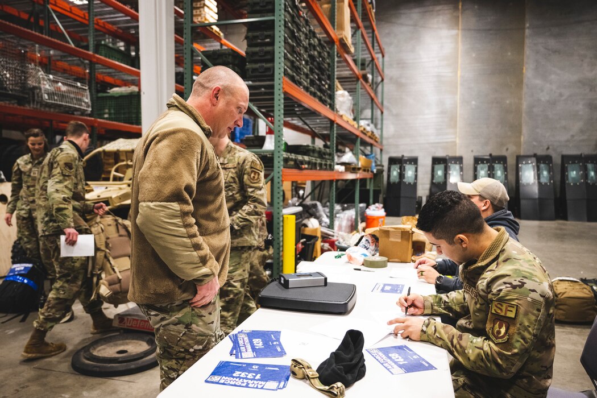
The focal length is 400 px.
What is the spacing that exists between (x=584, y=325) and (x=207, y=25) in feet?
15.4

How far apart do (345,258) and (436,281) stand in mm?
826

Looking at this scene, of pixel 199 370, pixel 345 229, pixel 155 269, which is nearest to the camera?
pixel 199 370

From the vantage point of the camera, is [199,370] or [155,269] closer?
[199,370]

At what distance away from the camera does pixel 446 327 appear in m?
1.51

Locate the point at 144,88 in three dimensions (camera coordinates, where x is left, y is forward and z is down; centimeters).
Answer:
(125, 325, -89)

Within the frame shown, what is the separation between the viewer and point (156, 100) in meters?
3.23

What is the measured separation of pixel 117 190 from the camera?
13.6ft

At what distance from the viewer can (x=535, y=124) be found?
448 inches

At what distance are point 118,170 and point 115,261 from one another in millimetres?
1844

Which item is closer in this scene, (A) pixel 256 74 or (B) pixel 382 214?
(A) pixel 256 74

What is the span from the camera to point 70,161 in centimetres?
333

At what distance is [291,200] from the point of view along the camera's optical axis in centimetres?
580

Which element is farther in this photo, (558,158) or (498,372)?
(558,158)

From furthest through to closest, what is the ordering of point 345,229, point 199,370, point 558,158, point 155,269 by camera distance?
point 558,158 → point 345,229 → point 155,269 → point 199,370

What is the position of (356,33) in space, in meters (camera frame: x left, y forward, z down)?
(-1.16, 8.02, -3.32)

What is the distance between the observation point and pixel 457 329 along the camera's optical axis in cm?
164

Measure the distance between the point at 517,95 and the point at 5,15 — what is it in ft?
40.9

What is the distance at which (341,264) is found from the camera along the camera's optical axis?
292cm

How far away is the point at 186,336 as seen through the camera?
5.49ft

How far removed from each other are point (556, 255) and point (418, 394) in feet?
22.0

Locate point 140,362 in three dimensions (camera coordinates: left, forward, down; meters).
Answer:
(1.18, 3.00, 1.22)

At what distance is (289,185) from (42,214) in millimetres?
6247
